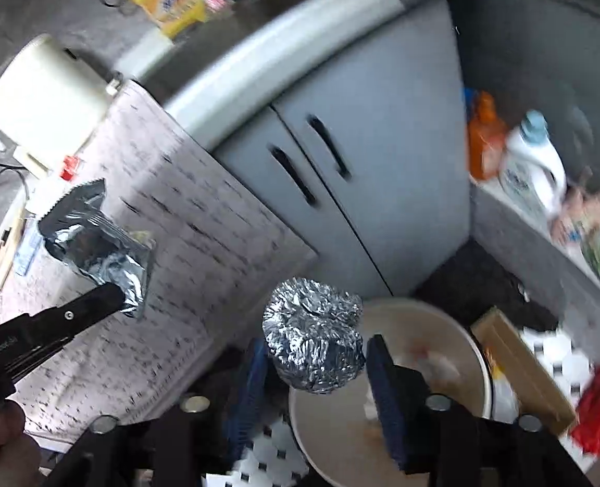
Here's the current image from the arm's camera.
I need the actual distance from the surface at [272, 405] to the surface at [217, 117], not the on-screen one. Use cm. Approximately 93.5 cm
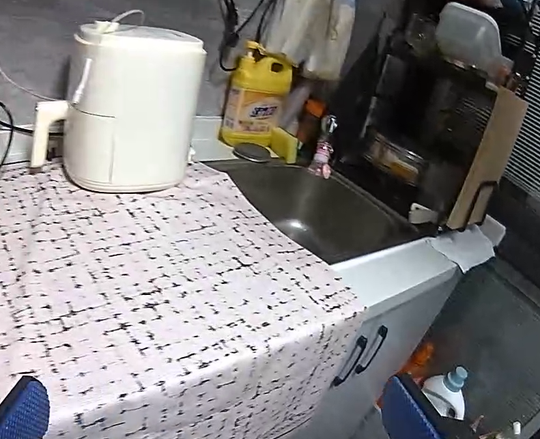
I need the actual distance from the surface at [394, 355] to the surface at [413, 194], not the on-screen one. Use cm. Approximately 35.9 cm
